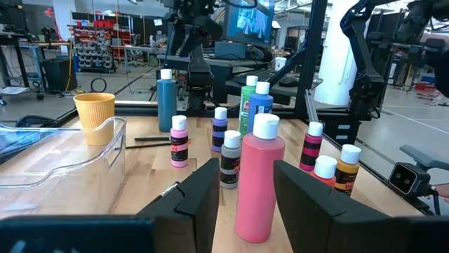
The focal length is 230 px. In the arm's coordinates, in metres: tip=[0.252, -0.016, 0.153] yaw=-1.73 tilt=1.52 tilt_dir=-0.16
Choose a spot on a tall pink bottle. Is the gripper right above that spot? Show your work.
Tall pink bottle: at (259, 178)
Spot straight below the gripper: below the image
Offset right in the image: about 0.035 m
Offset up in the image: about 0.130 m
Image right, in the arm's axes = (cos(yaw), sin(yaw)) = (cos(-1.73), sin(-1.73)) = (-0.159, -0.987)
Image up, in the arm's axes = (-sin(yaw), cos(yaw)) = (0.987, -0.159)
Move = offset right * image right + offset up * image up = 0.035 * (-0.159, -0.987) + 0.130 * (0.987, -0.159) = (0.123, -0.055) m
New position = tip + move = (0.252, -0.016) + (0.123, -0.055) = (0.375, -0.071) m
Length of the move = sqrt(0.123^2 + (-0.055)^2) = 0.135 m
Lined up (within 0.02 m)? 0.135 >= 0.02, so no
